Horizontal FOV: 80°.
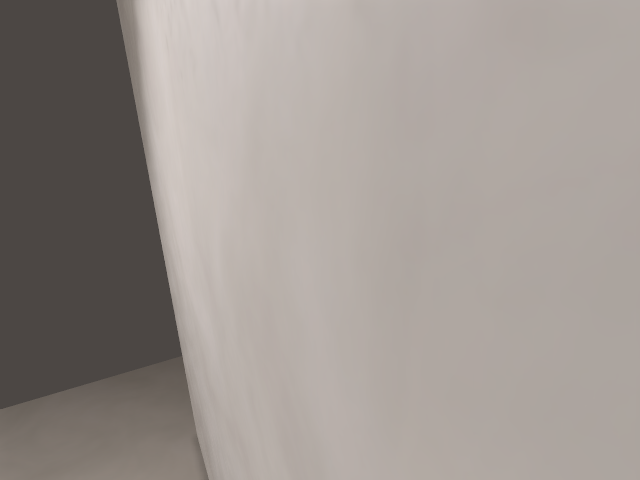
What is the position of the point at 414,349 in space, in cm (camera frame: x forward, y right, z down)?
(14.8, 3.7, 4.3)

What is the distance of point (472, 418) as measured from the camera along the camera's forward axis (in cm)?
12.6

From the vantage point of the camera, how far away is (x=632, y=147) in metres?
0.073

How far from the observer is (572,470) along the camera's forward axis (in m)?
0.097

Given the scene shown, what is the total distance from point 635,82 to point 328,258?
147 mm

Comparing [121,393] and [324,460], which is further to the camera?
[121,393]

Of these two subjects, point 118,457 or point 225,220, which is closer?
point 225,220

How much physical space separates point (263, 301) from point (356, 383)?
0.504 feet

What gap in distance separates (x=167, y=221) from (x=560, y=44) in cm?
120.4

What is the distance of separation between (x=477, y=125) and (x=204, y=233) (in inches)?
19.93

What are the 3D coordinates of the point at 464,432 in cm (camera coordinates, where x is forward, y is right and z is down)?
(13.1, 5.0, 6.6)

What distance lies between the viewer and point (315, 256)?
0.217 m

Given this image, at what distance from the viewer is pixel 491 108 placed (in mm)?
99

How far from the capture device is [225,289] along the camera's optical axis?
49.0 cm

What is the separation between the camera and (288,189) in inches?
9.26

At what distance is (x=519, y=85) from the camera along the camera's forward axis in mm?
91

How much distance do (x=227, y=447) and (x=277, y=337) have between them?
0.622 meters

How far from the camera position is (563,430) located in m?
0.097

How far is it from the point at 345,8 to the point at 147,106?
1080 mm

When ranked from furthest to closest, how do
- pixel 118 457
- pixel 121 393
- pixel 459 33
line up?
pixel 121 393 > pixel 118 457 > pixel 459 33

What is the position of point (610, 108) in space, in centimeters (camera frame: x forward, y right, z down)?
(7.5, 5.8, -2.6)

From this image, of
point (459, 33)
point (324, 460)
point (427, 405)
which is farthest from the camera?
point (324, 460)

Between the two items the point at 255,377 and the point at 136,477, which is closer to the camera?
the point at 255,377
